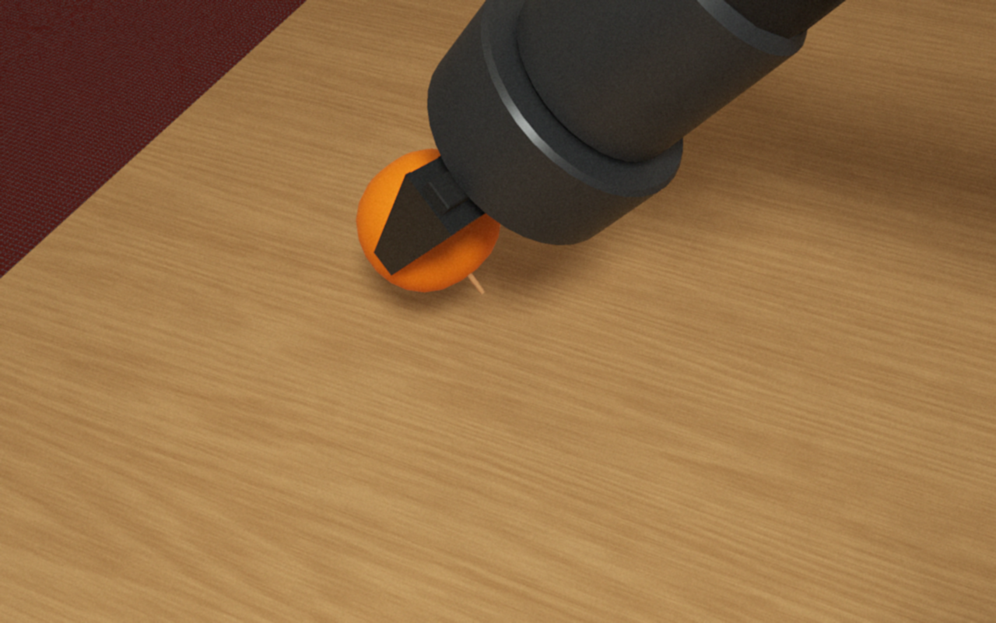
What's the distance from my viewpoint to the point at (317, 322)?
Answer: 0.376 m
What's the distance from my viewpoint to the point at (555, 583)?
Answer: 0.292 m
What's the distance from my viewpoint to the point at (91, 500)?
Answer: 0.310 m
What's the distance from my viewpoint to the point at (407, 535)?
Answer: 0.304 m
What's the distance from my viewpoint to the point at (262, 380)?
Answer: 0.352 m
